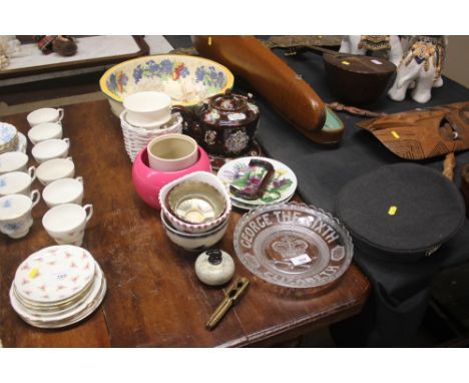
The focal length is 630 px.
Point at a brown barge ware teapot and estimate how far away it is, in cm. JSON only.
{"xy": [222, 123], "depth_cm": 148.7}
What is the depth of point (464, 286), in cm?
184.5
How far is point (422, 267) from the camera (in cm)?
128.6
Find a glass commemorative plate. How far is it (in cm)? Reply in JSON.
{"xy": [293, 245], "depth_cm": 135.6}
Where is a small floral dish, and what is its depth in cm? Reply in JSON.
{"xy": [165, 79], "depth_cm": 181.4}
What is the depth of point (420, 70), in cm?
177.3
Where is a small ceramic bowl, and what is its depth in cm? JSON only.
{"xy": [160, 178], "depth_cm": 135.7}
